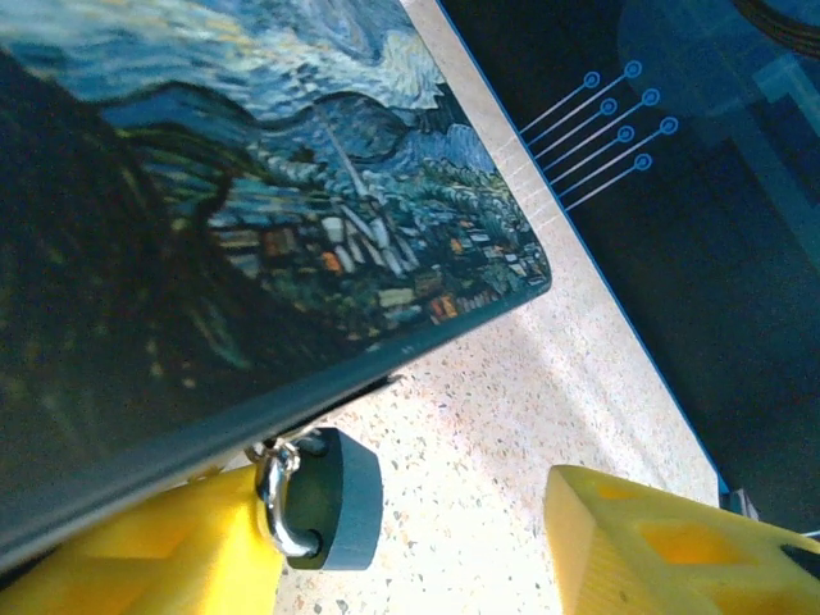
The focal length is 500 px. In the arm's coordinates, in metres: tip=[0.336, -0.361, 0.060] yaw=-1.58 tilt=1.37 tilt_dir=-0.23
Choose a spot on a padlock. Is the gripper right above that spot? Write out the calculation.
Padlock: pixel (335, 496)
Going straight down, the gripper lands at: (268, 550)
Offset right in the picture ≈ -0.015 m (as if seen from straight overhead; perspective puts the point's pixel right of the landing spot)
Offset up in the picture ≈ -0.005 m (as if seen from straight overhead; perspective puts the point's pixel above the landing spot)
Picture right, in the arm's axes = (cos(yaw), sin(yaw)) = (cos(-1.58), sin(-1.58)) = (-0.009, -1.000)
Picture up, in the arm's axes = (-sin(yaw), cos(yaw)) = (1.000, -0.009)
Move = offset right × picture right + offset up × picture up = -0.015 × (-0.009, -1.000) + (-0.005) × (1.000, -0.009) = (-0.005, 0.015) m
Goal = tip + move = (0.336, -0.361) + (-0.005, 0.015) = (0.331, -0.346) m
Distance to move = √((-0.005)² + 0.015²) = 0.016 m
Lined up (within 0.02 m)? 0.016 < 0.02, so yes
